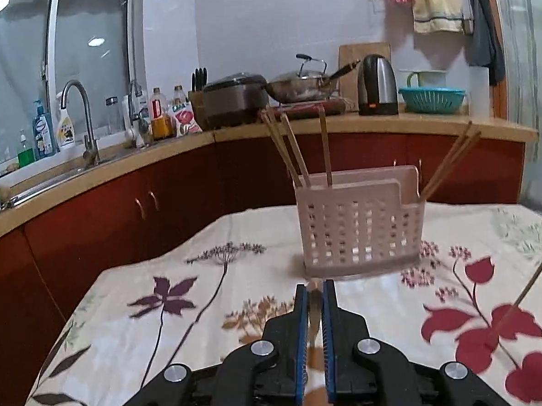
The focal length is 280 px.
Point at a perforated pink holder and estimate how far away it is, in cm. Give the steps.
Location: (360, 225)
Opposite edges: (300, 228), (423, 214)
Apparent size = sqrt((423 - 300)**2 + (228 - 214)**2) = 124 px
Actual size ~ 17.8 cm
Depth = focal length * actual size / apparent size = 280 * 17.8 / 124 = 40.2 cm
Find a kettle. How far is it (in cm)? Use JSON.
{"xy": [375, 85], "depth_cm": 86.3}
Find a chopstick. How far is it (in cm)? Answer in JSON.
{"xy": [493, 339], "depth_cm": 26.0}
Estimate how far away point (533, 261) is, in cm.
37.5
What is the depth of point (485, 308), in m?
0.308
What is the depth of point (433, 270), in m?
0.405
